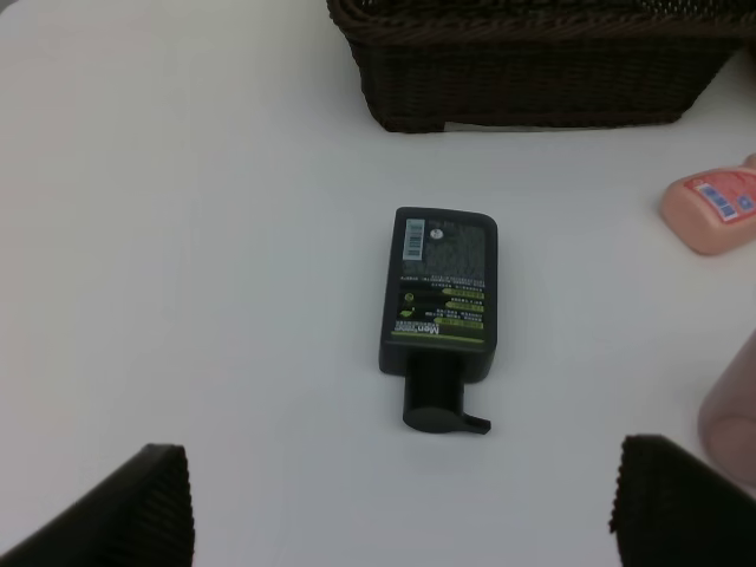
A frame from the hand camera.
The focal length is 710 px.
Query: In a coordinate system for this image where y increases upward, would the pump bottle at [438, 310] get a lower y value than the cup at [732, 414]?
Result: No
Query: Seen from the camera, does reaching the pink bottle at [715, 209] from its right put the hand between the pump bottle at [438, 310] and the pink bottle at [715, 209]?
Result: No
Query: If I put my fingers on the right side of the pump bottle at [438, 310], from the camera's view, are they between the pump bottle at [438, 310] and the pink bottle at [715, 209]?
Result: Yes
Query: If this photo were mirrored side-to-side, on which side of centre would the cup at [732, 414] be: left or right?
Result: Left
